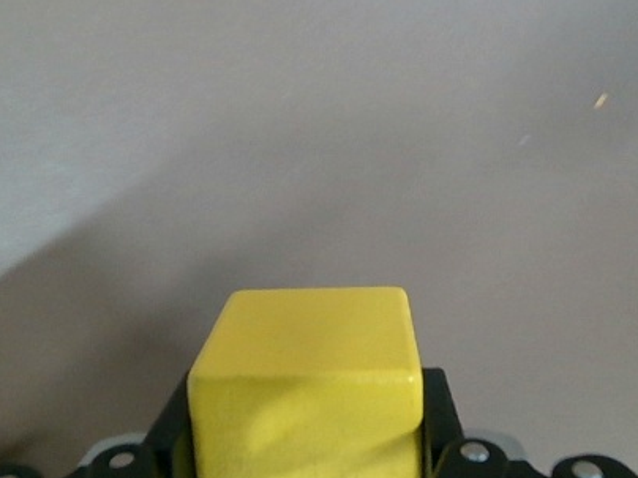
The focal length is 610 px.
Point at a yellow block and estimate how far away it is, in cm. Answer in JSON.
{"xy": [307, 398], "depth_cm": 12.7}
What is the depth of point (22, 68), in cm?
33.2
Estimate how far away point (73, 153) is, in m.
0.343
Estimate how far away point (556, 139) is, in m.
0.338
